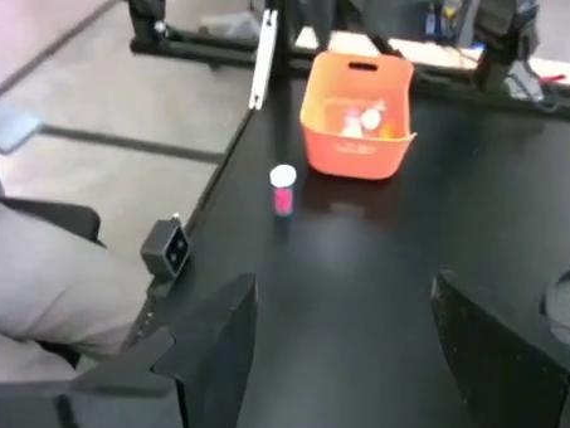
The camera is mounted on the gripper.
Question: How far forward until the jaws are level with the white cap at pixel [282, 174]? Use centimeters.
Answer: 35.7

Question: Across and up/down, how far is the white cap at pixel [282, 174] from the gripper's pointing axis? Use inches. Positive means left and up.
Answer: +1.8, -2.0

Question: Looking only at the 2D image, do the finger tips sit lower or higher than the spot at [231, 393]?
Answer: higher

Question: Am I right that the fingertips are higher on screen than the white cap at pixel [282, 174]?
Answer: no

